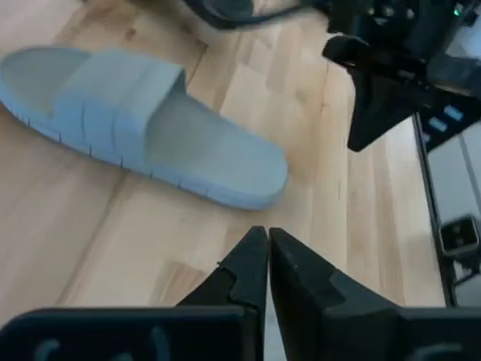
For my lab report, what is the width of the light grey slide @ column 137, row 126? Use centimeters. About 9.9 cm, judging by the image.
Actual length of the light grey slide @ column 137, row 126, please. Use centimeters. 26.6 cm end to end.
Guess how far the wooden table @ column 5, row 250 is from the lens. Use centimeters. I'd estimate 21.4 cm.
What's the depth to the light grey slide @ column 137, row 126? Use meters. Roughly 0.251 m from the viewpoint.
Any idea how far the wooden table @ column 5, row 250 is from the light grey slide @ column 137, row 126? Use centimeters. It comes to 12.3 cm.
